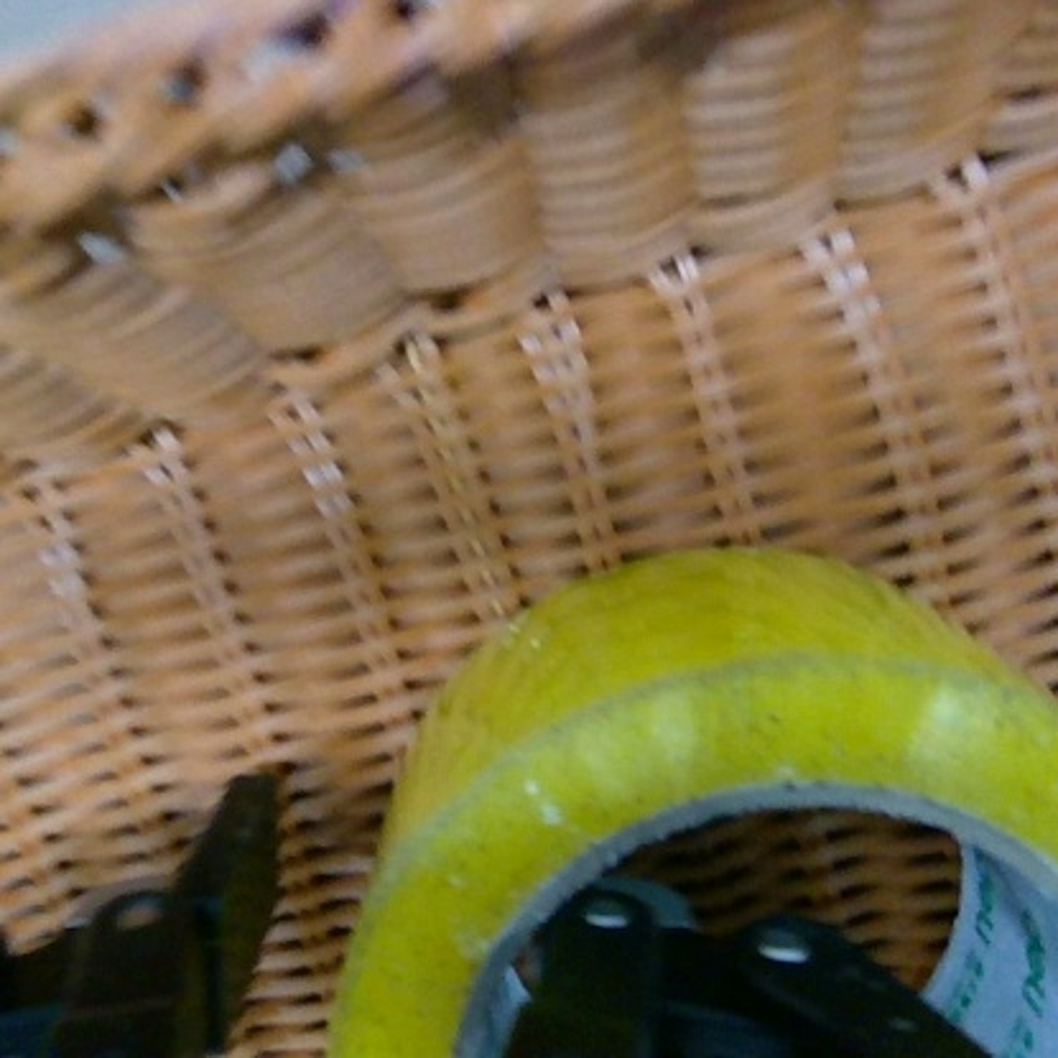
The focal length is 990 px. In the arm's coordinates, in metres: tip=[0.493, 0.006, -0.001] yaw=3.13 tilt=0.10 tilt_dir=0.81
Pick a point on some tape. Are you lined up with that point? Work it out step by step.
Tape: at (755, 699)
Spot straight below the gripper: (394, 830)
Gap right in the image ≈ 0.044 m
Gap up in the image ≈ 0.048 m
Image right, in the arm's axes = (cos(yaw), sin(yaw)) = (cos(3.13), sin(3.13)) = (-1.000, 0.012)
Image up, in the arm's axes = (-sin(yaw), cos(yaw)) = (-0.012, -1.000)
Move = gap right × image right + gap up × image up = 0.044 × (-1.000, 0.012) + 0.048 × (-0.012, -1.000) = (-0.045, -0.047) m
Goal = tip + move = (0.493, 0.006) + (-0.045, -0.047) = (0.448, -0.041) m
Length of the move = √((-0.045)² + (-0.047)²) = 0.065 m
Lined up (within 0.02 m)? 0.065 ≥ 0.02, so no
